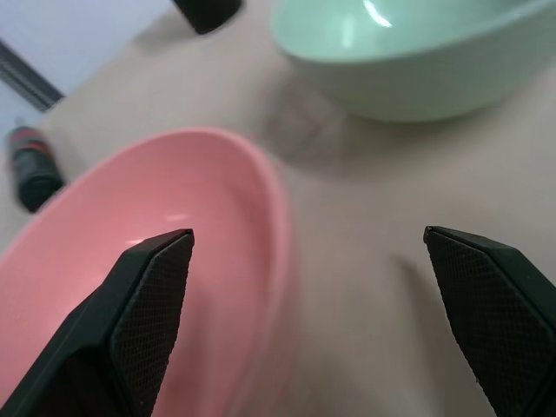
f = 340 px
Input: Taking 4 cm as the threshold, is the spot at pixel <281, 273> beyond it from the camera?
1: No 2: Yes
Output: 2: Yes
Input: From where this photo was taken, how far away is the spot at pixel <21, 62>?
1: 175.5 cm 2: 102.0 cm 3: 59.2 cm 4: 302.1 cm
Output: 3: 59.2 cm
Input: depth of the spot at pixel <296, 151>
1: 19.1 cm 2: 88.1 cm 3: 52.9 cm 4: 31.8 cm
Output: 1: 19.1 cm
